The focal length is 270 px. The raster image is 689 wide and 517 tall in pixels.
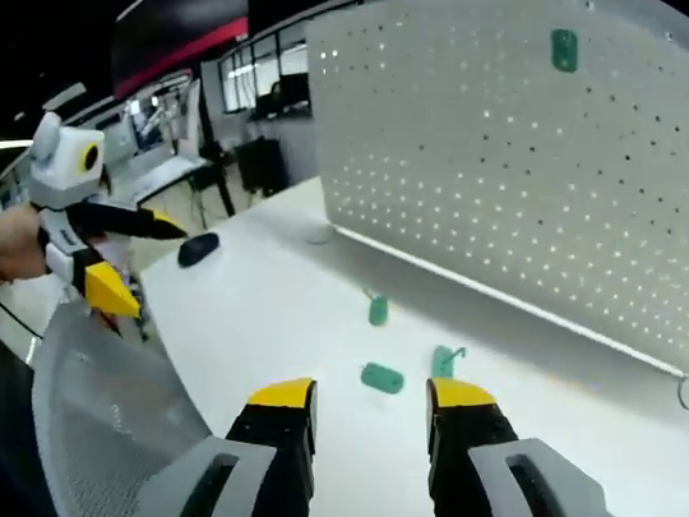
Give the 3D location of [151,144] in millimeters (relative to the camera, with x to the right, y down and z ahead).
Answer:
(-3208, -1802, 3292)

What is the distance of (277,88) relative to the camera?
253.2cm

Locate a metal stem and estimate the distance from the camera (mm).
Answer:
(444,359), 260 mm

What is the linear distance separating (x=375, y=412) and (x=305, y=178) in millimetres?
2560

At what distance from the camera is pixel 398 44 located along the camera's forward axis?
23.3cm

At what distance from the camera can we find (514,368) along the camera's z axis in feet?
0.782

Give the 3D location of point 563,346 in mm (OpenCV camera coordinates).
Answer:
(265, 112, 239)

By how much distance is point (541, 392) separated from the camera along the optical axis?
205mm

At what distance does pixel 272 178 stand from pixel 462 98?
100.43 inches

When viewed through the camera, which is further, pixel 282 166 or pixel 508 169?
pixel 282 166

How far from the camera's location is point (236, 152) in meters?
2.536

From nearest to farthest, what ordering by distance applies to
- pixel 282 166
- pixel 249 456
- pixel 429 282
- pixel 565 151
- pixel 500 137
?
pixel 249 456 → pixel 565 151 → pixel 500 137 → pixel 429 282 → pixel 282 166

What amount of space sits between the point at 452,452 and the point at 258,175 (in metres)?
2.751

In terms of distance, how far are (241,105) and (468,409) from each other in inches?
239.80

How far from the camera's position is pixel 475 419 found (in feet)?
0.216

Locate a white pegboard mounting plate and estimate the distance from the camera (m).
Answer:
(532, 169), 0.214 m

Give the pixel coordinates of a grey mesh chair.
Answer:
(100, 411)

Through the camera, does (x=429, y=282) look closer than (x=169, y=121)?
Yes

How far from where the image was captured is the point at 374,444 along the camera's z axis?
205 millimetres

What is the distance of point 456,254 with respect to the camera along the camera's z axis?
1.118 feet
